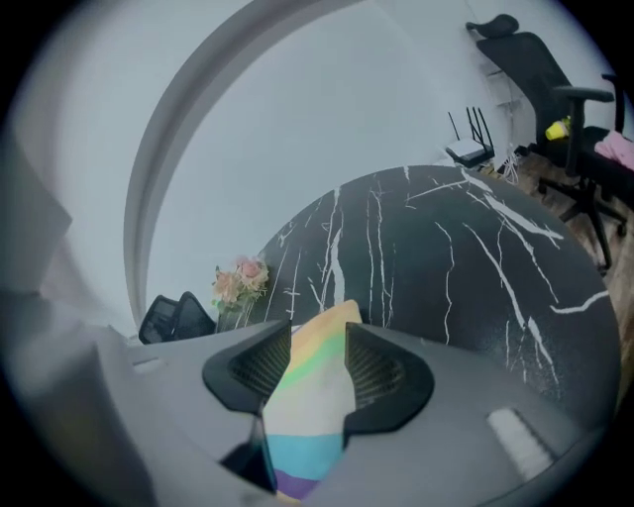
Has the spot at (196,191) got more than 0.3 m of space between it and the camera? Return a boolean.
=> true
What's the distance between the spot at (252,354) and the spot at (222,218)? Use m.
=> 0.880
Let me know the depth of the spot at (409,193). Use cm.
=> 19.9
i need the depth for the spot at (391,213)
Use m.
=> 0.203
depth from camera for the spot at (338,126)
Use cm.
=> 55.5
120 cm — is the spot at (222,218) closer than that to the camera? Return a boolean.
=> true
